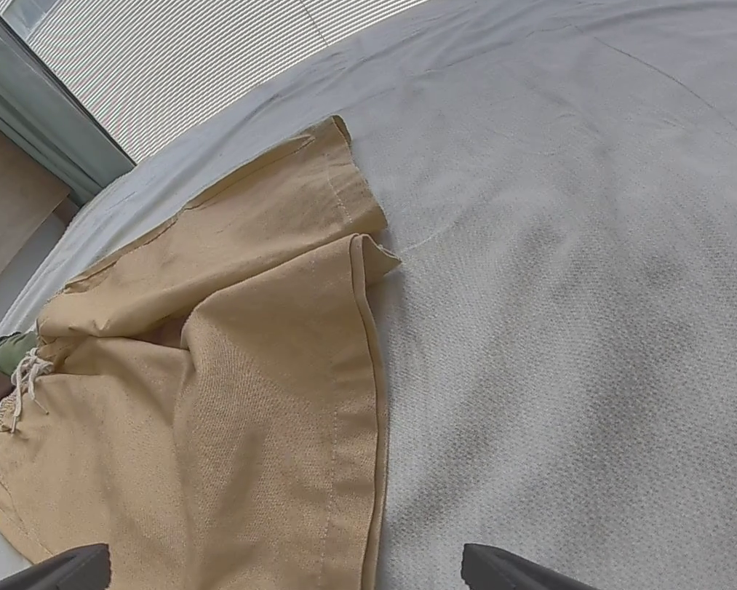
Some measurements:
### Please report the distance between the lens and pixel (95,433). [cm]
About 23cm

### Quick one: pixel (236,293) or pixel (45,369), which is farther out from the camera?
Pixel (45,369)

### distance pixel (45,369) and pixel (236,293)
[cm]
About 30cm

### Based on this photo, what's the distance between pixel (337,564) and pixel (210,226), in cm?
About 31cm

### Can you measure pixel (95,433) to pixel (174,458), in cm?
About 11cm

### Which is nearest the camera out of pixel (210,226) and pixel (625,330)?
Pixel (625,330)

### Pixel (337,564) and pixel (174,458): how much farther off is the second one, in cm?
About 7cm

